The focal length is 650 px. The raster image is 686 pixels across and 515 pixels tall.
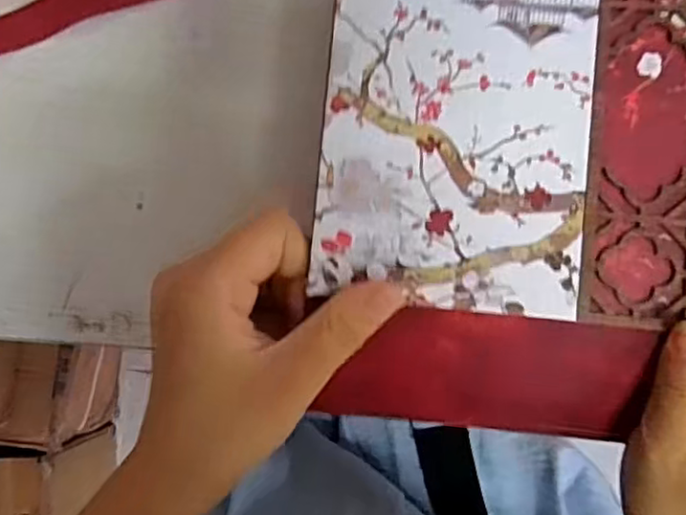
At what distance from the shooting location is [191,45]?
11.61 inches

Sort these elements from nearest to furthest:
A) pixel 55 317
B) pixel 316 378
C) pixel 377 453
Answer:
pixel 316 378 < pixel 55 317 < pixel 377 453

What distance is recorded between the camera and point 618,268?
226 millimetres

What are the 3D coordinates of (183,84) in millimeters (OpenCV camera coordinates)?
(-73, -78, 292)

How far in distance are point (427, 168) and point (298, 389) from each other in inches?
3.44

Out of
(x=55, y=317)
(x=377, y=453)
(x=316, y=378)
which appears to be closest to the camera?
(x=316, y=378)

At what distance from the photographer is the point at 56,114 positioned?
0.950 feet

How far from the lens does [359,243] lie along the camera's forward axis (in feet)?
0.73

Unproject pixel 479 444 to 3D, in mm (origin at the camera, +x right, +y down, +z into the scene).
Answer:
(82, 115, 396)

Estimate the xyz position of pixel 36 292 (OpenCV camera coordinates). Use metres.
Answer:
(-0.138, 0.016, 0.281)

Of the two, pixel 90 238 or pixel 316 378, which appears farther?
pixel 90 238

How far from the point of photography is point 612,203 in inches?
8.94

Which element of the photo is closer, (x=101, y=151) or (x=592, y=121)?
(x=592, y=121)

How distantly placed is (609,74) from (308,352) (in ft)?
0.46

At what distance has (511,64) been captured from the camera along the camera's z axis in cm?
23.0

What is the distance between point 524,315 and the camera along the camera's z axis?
0.22 m

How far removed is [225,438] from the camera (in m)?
0.22

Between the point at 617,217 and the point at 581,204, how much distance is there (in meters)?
0.01

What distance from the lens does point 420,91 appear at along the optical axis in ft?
0.75

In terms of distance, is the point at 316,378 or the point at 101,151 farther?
the point at 101,151

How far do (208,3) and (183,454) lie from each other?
20.2 cm

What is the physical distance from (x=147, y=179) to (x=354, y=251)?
4.64 inches

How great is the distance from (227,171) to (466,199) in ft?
0.38
